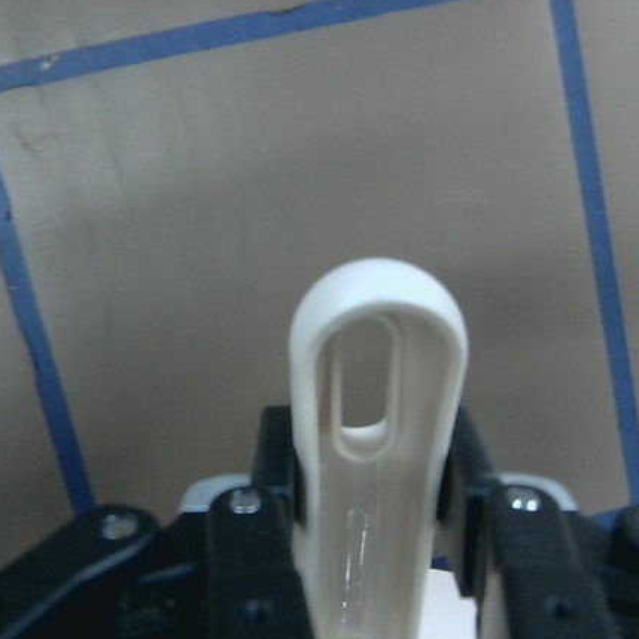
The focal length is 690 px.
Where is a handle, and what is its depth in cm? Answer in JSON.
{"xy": [373, 477], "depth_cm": 15.5}
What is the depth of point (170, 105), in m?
0.263
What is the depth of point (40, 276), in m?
0.265
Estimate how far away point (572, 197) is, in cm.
28.1
